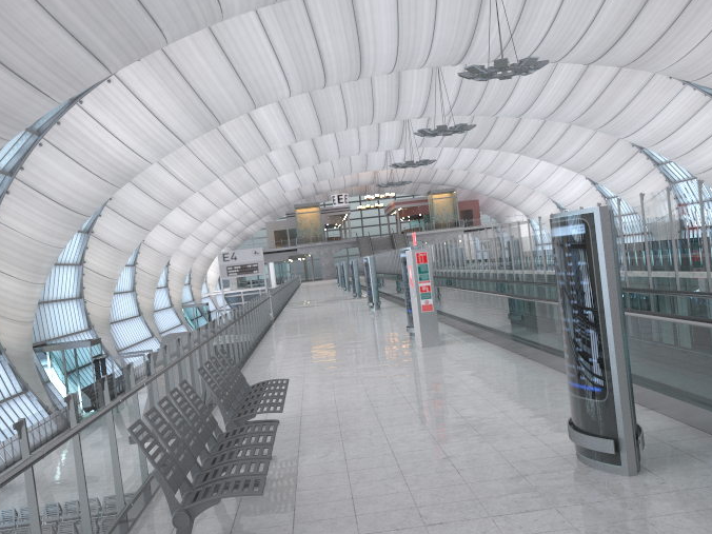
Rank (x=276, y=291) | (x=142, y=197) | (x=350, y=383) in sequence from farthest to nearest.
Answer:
(x=142, y=197) > (x=276, y=291) > (x=350, y=383)

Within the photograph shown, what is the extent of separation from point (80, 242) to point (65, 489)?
192 feet

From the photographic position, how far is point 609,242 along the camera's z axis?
6.39m

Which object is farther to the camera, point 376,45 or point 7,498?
point 376,45

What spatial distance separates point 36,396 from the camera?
47.7 m

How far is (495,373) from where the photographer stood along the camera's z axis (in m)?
12.5

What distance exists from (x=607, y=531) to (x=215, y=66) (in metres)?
40.6

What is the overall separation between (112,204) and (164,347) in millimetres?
54478

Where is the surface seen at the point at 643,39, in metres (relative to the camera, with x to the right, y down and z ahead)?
(14.64, -11.60, 47.05)

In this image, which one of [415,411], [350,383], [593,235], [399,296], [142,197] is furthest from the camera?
[142,197]

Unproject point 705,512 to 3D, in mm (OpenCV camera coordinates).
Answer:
(2044, 1437, 5390)

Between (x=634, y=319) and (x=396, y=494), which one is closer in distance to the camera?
(x=396, y=494)

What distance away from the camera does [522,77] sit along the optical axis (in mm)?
62594

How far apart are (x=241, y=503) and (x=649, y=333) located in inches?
167

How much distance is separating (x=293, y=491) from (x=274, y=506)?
40 cm

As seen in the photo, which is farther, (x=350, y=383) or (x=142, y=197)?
(x=142, y=197)

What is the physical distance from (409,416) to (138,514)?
3.65 meters

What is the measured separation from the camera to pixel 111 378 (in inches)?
280

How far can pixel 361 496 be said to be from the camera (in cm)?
675

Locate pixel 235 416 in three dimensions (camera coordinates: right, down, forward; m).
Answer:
(-1.08, 1.35, 8.48)

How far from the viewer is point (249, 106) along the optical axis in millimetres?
48953

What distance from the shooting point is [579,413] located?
685 centimetres

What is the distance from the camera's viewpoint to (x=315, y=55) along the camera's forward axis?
148ft
